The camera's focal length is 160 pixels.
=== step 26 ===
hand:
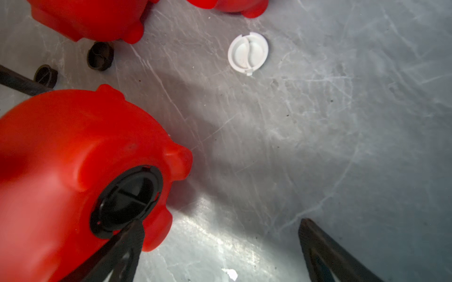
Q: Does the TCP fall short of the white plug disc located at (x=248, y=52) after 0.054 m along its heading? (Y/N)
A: Y
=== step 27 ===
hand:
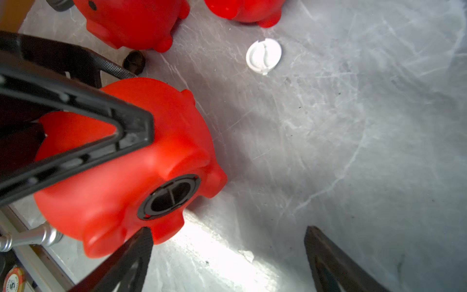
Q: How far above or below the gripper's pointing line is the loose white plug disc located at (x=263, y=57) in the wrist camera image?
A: up by 0.086 m
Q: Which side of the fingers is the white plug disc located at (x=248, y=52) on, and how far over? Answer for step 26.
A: right by 0.023 m
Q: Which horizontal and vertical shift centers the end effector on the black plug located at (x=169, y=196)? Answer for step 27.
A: left by 0.040 m, up by 0.009 m
